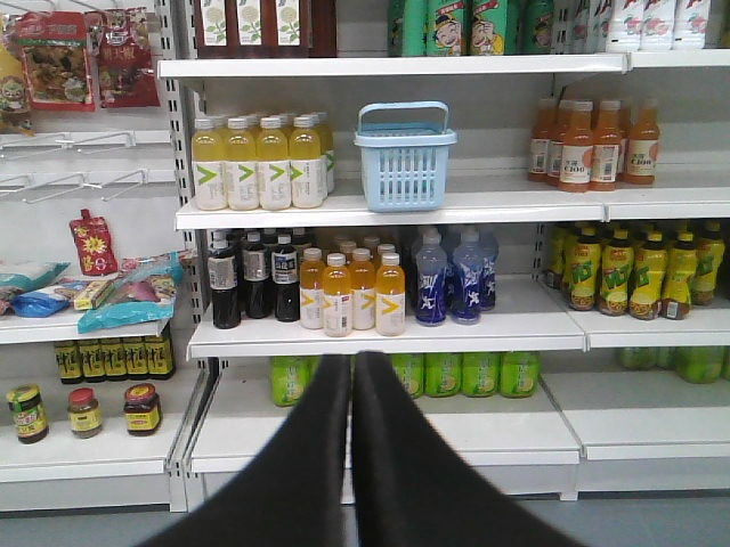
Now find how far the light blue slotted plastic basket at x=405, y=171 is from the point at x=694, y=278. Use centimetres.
80.3 cm.
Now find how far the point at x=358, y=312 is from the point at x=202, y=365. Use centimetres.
56.8 cm.
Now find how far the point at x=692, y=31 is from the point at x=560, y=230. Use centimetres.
51.6 cm.
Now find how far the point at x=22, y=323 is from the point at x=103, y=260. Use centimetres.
30.9 cm.
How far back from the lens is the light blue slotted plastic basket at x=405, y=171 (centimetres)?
109.5 cm.
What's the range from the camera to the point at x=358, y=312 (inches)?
49.9 in.
